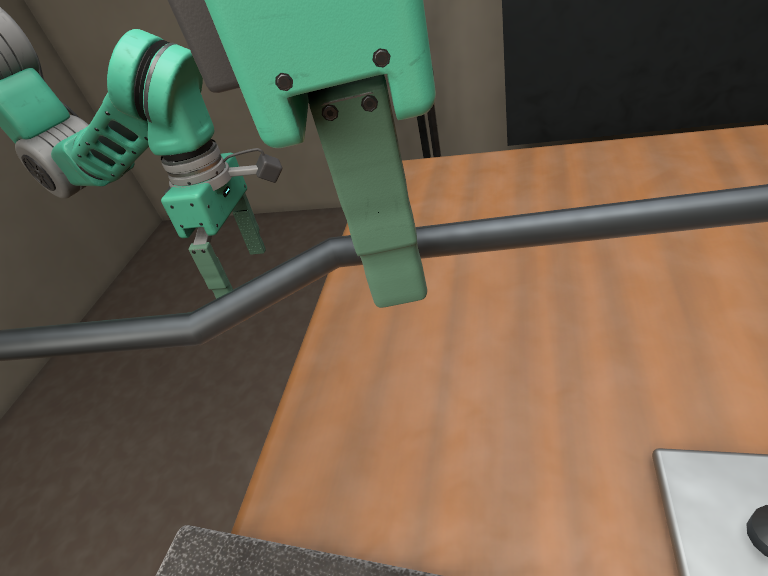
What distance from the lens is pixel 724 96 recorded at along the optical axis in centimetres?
120.7

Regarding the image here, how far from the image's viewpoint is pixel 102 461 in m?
1.321

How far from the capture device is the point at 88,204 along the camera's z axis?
72.94 inches

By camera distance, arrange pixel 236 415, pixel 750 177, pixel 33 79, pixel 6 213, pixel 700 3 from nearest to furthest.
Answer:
1. pixel 750 177
2. pixel 33 79
3. pixel 700 3
4. pixel 236 415
5. pixel 6 213

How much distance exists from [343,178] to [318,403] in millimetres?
276

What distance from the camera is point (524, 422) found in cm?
34.9

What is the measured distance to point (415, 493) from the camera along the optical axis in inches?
12.93

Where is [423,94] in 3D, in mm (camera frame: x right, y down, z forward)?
(10, -48, 122)

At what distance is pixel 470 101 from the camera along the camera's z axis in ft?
5.266

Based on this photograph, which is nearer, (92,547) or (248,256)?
(92,547)

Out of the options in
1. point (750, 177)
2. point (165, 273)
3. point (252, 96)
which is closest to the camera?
point (252, 96)

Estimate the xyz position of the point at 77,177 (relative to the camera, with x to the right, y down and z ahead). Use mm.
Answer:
(-443, -160, 703)

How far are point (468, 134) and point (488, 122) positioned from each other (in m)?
0.079

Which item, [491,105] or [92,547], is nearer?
[92,547]

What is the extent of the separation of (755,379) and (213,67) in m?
0.385

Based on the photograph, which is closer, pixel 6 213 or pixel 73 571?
pixel 73 571

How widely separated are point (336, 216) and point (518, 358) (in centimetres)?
163.6

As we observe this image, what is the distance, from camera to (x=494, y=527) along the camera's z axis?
0.993 ft

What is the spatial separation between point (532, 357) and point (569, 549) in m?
0.142

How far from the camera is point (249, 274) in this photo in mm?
1799

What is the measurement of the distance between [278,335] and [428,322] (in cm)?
116.4

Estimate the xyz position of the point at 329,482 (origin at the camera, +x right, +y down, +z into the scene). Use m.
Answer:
(-0.039, 0.139, 0.347)

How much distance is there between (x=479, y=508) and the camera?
1.026 ft
